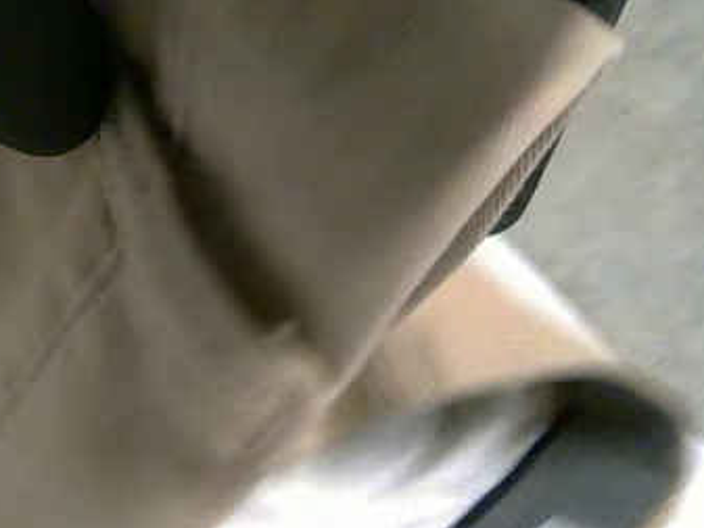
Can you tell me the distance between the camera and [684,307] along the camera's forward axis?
0.70 meters

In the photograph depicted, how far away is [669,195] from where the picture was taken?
26.75 inches

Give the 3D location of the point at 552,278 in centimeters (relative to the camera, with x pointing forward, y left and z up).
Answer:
(72.4, -16.5, -1.1)

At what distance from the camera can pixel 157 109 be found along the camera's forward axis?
10.1 centimetres

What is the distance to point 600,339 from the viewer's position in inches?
28.58

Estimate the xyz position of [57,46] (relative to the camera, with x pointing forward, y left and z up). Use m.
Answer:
(0.082, 0.031, 0.023)

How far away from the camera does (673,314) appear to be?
0.71m

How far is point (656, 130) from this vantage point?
0.67 meters

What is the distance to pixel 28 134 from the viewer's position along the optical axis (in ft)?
0.29

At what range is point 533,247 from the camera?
72.1cm

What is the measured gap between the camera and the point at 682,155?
667mm

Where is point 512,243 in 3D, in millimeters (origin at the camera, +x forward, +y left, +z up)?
(727, -134, 19)
